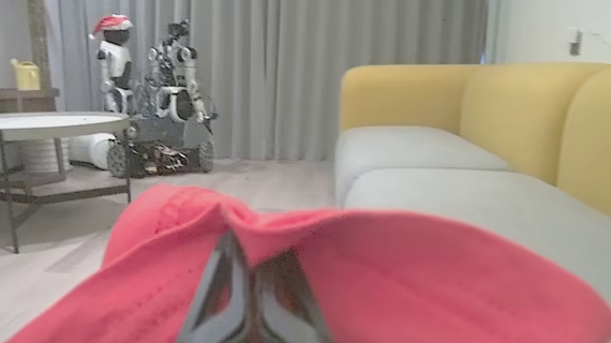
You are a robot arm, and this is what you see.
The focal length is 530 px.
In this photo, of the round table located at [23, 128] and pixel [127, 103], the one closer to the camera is the round table located at [23, 128].
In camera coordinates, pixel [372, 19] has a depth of 3.75 m.
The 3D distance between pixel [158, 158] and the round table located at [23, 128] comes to 1.49 m.
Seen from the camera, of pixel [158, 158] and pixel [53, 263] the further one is pixel [158, 158].
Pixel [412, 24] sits 3.74 m from the camera.
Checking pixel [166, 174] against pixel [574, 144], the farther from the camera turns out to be pixel [166, 174].
